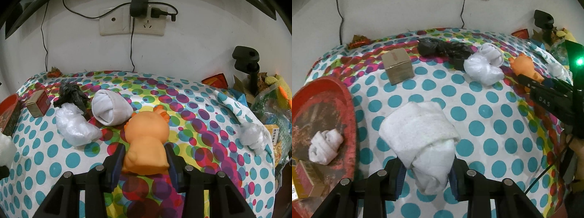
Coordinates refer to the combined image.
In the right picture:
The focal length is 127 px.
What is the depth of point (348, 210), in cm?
4.3
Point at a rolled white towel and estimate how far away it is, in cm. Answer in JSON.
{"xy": [421, 139], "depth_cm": 8.8}
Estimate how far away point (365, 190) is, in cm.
5.7
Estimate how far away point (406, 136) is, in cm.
9.3
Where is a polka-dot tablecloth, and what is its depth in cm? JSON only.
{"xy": [485, 109], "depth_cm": 18.6}
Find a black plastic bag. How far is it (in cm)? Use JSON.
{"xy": [444, 48], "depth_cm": 20.2}
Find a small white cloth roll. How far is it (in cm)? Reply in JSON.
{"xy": [324, 149], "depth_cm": 13.4}
